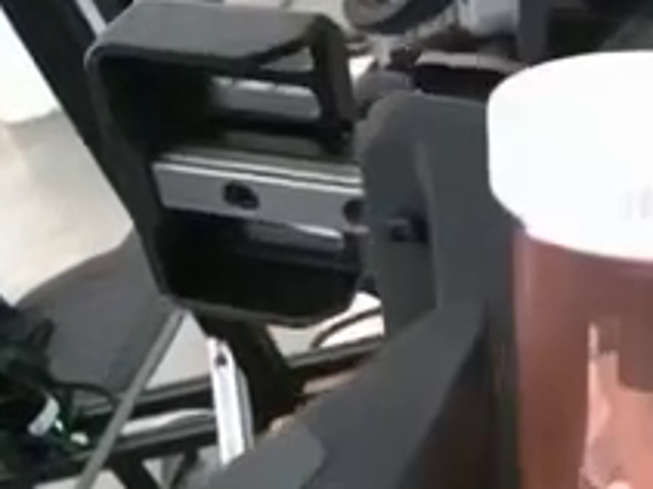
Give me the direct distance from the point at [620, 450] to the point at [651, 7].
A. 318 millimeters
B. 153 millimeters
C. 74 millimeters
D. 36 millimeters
C
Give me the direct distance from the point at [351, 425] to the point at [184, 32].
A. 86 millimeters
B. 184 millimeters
A
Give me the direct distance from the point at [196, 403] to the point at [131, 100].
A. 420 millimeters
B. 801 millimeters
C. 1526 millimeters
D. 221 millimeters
B
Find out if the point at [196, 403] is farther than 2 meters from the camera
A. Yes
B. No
B
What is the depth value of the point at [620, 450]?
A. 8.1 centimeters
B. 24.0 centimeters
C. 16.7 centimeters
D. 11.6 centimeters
A
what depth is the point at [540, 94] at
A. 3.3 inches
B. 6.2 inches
A
